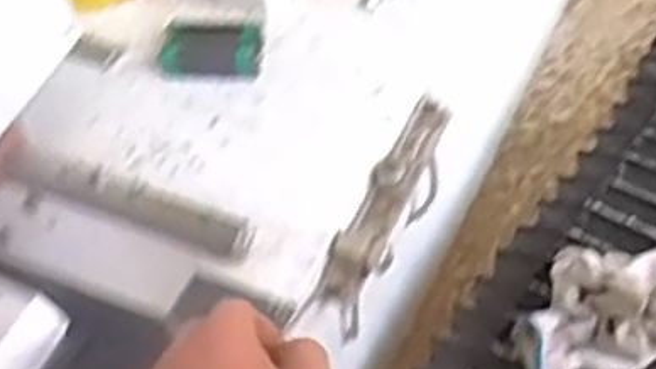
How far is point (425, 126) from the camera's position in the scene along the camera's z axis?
82.5 centimetres

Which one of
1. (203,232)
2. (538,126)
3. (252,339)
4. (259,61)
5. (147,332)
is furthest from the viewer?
(538,126)

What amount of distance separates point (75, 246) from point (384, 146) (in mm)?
251

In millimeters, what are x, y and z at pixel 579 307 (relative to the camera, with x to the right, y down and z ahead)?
(204, 100, 834)

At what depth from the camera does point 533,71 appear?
1.258 metres

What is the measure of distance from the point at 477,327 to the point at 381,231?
0.168 meters

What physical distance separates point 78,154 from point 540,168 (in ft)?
1.850

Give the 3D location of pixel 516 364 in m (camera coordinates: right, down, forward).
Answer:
(0.156, 0.149, 0.846)

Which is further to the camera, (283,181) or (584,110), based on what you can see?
(584,110)

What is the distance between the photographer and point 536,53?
4.243ft

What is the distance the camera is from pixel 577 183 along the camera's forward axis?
990 millimetres

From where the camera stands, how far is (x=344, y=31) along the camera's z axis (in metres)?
0.871

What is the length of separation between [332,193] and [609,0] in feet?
2.263

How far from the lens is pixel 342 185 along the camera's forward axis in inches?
30.94

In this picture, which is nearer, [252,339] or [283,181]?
[252,339]

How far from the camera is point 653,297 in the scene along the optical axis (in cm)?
81.9

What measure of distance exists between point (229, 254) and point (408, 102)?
0.669ft

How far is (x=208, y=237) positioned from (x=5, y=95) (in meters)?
0.193

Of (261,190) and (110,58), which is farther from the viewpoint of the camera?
(110,58)

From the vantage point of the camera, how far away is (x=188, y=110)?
0.824 m

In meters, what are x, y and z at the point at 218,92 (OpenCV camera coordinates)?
(-0.088, -0.074, 0.836)

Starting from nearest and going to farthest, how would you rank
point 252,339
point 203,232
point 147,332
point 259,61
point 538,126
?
point 252,339 → point 147,332 → point 203,232 → point 259,61 → point 538,126

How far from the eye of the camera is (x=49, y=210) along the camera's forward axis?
73.0 centimetres
